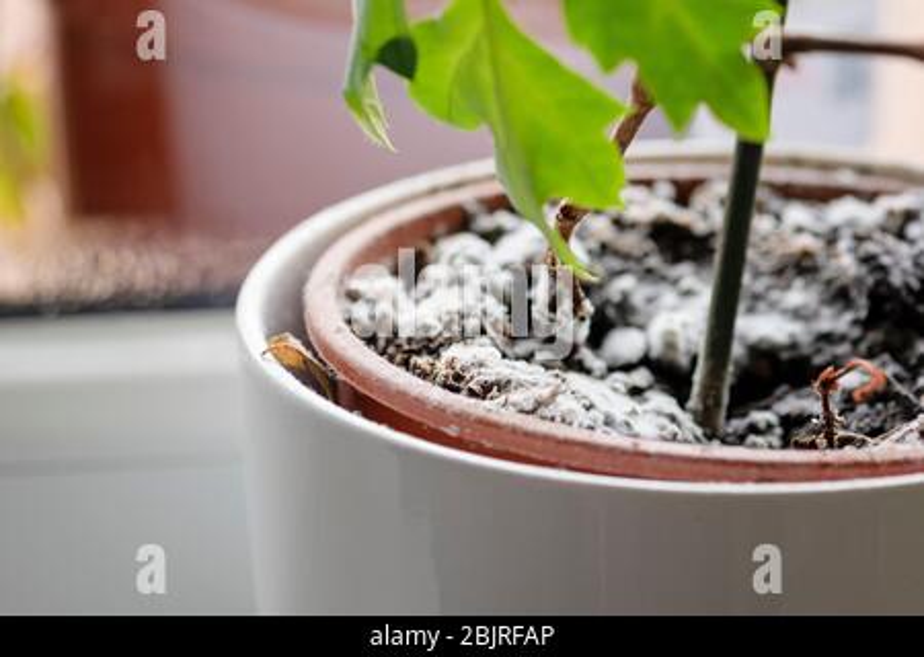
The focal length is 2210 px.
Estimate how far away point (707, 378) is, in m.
0.416
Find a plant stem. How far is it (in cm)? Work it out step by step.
Location: (725, 292)
Endpoints: (705, 428), (750, 142)
Span in pixels = sqrt((750 - 705)**2 + (428 - 142)**2) = 290 px
True span ~ 5.4 cm
Distance from the camera = focal length * true span / span in pixels = 2210 * 5.4 / 290 = 41.2 cm
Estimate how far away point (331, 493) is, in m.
0.381
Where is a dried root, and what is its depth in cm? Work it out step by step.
Location: (832, 419)
Endpoints: (820, 448), (869, 362)
Span in pixels = sqrt((869 - 820)**2 + (448 - 362)**2) = 99 px
True span ~ 1.8 cm
Distance from the camera = focal length * true span / span in pixels = 2210 * 1.8 / 99 = 40.2 cm
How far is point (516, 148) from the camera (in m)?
0.353
